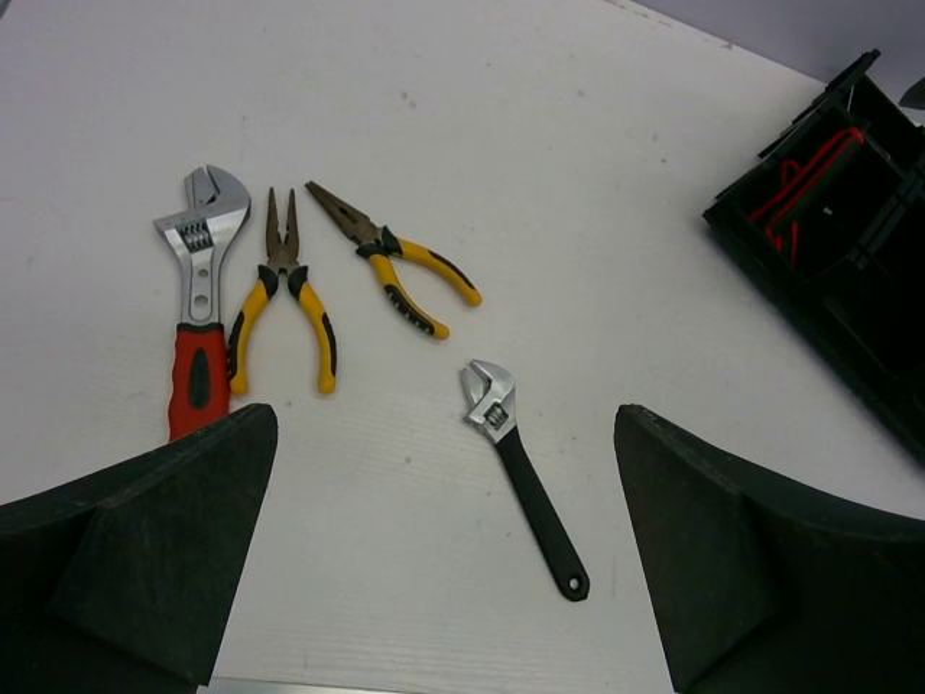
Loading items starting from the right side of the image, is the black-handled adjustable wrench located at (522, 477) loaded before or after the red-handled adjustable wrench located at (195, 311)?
Before
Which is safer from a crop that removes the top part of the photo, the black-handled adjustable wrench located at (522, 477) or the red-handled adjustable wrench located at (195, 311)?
The black-handled adjustable wrench
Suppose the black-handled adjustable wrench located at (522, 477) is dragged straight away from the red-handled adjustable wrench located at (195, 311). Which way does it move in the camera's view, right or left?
Right
